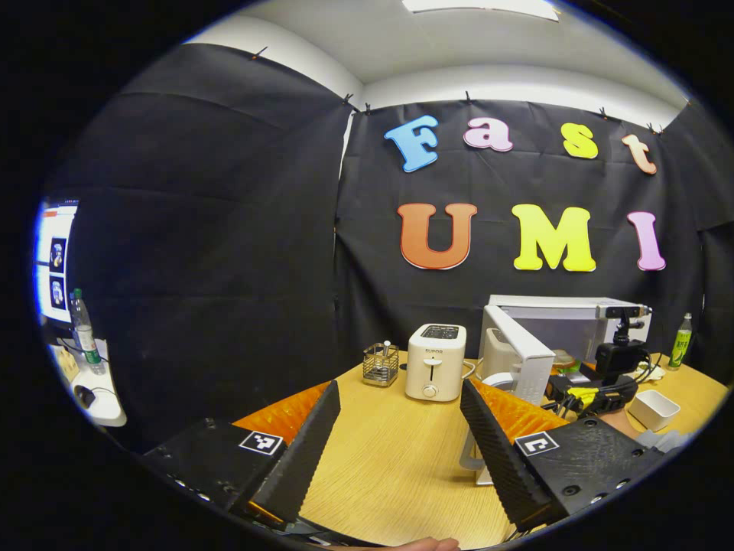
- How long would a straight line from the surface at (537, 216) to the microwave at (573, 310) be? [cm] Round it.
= 57
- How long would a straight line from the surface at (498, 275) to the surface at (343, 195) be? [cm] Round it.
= 77
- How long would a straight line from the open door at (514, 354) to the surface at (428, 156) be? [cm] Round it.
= 104
